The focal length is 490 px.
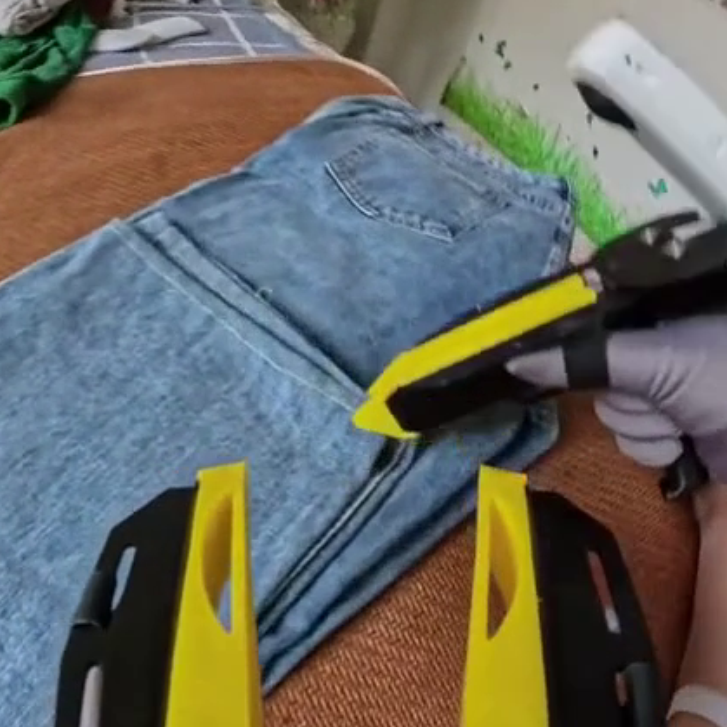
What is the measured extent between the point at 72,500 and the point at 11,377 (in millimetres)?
174

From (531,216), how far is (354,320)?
47.0 centimetres

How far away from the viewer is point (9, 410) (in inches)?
16.90

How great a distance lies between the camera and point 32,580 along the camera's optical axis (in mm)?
334

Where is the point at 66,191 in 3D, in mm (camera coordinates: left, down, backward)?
(461, -292, -682)

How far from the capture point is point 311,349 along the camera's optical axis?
0.547m

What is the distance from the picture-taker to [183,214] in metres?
0.677

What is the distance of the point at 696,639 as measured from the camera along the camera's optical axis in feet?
1.422

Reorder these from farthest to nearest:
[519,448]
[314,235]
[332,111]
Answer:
[332,111], [314,235], [519,448]

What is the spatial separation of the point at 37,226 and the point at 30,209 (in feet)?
0.178

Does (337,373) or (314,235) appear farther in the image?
(314,235)

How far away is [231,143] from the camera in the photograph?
864mm

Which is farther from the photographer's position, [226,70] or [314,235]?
[226,70]

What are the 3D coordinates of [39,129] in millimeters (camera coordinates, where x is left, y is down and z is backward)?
(612, -484, -786)

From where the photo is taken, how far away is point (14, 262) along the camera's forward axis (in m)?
0.566

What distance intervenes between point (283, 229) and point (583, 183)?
2402 mm

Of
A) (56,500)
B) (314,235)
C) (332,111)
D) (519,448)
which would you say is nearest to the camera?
(56,500)

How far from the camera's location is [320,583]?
1.303 ft

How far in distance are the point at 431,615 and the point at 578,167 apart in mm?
2756

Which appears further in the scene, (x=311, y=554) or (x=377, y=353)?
(x=377, y=353)

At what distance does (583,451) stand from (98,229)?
0.722 m

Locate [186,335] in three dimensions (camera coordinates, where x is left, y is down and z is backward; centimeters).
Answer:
(20.0, -3.6, -54.1)

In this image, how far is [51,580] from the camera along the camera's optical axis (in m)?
0.340
